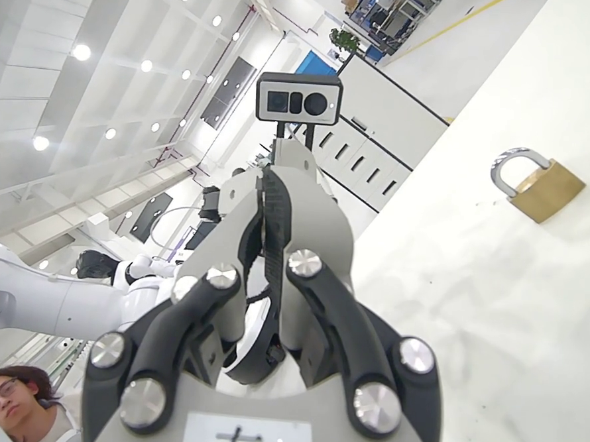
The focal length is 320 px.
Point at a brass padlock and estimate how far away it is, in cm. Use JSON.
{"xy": [550, 189], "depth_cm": 23.4}
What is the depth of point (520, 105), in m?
0.36
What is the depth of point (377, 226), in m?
0.54
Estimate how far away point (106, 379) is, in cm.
6.6
